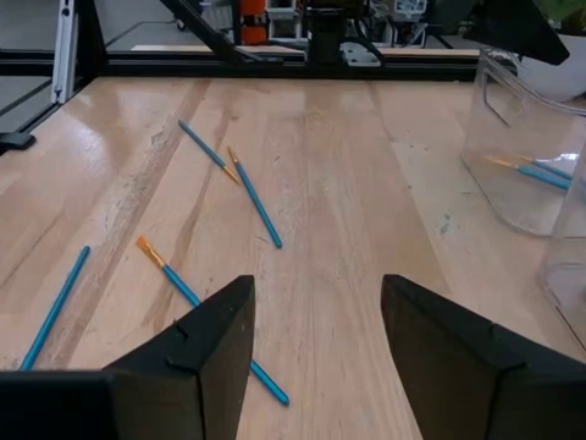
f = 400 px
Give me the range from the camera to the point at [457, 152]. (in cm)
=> About 43.3 cm
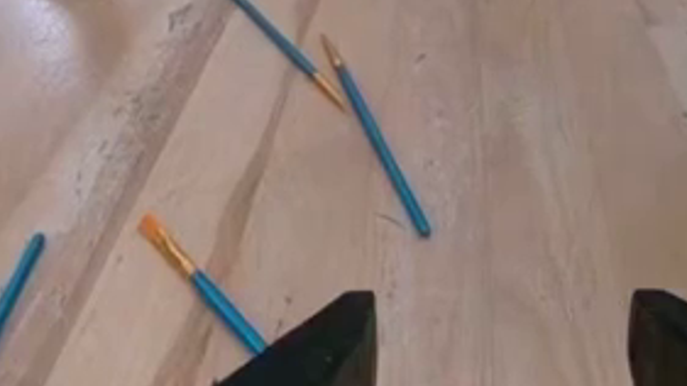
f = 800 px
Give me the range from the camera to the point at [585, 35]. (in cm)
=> About 42.2 cm
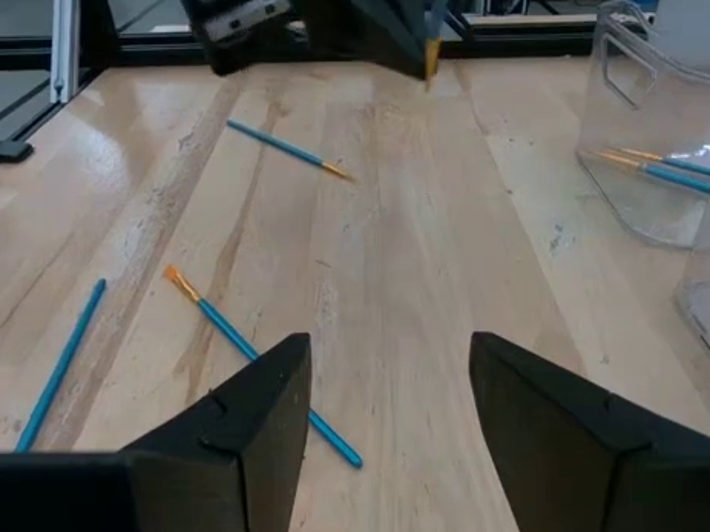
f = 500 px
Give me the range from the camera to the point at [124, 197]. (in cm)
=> About 37.4 cm
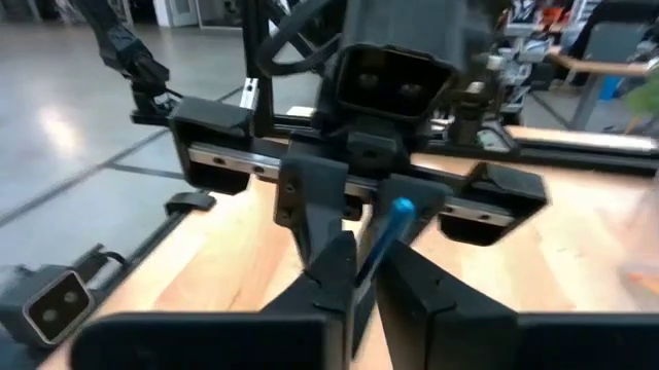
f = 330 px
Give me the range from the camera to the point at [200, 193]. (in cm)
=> About 44.4 cm
